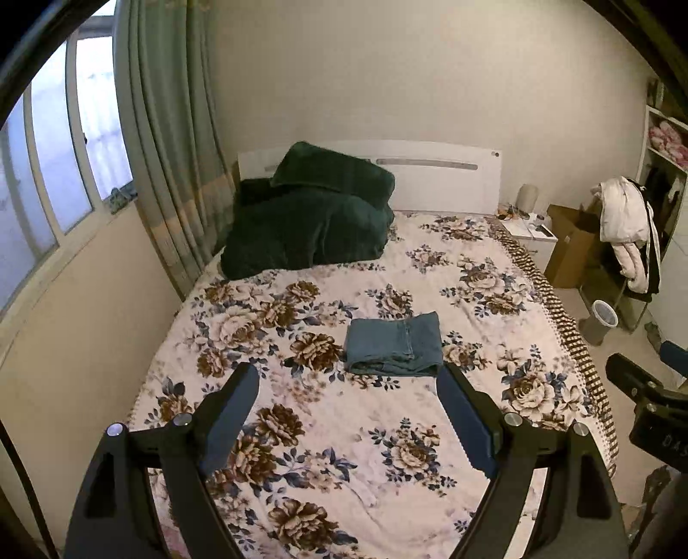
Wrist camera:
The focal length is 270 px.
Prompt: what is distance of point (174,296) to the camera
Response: The camera is 124.4 centimeters from point (174,296).

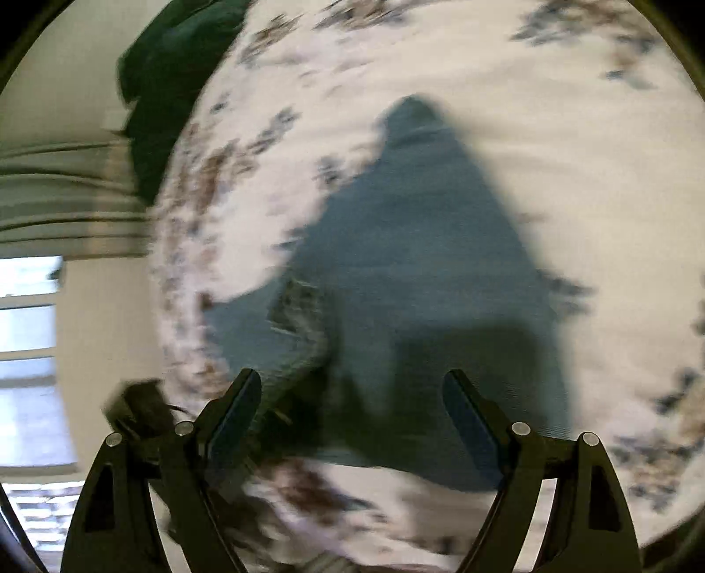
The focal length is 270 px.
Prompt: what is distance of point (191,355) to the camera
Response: The camera is 54.9 centimeters from point (191,355).

